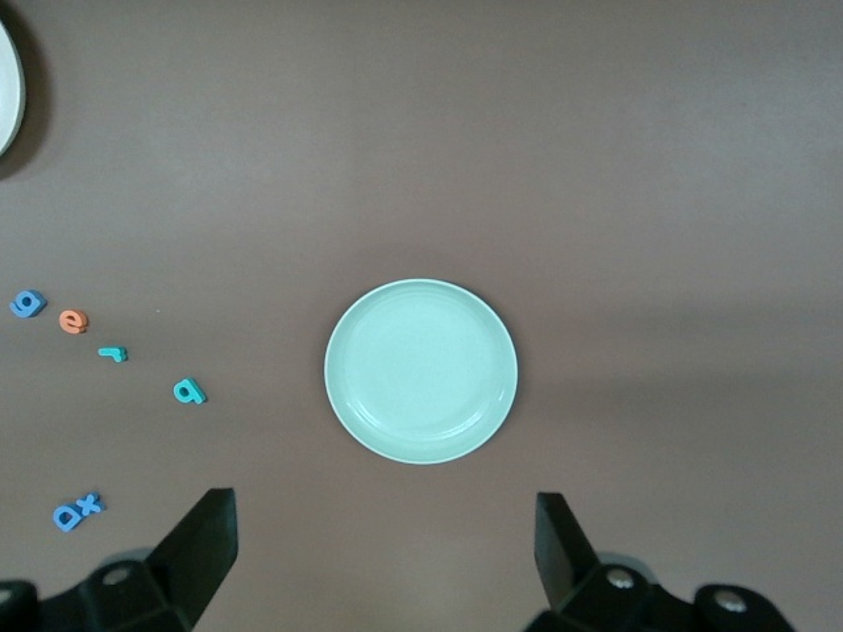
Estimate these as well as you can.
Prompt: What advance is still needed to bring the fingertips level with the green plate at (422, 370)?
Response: 377 millimetres along the approach axis.

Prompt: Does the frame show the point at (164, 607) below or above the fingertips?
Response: The point at (164, 607) appears below the fingertips in the frame.

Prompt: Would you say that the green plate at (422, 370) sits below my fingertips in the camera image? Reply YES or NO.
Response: NO.

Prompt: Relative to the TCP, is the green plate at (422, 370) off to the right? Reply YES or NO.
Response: YES

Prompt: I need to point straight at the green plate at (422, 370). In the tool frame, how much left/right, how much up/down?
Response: Go 12 millimetres to the right and 40 millimetres down.

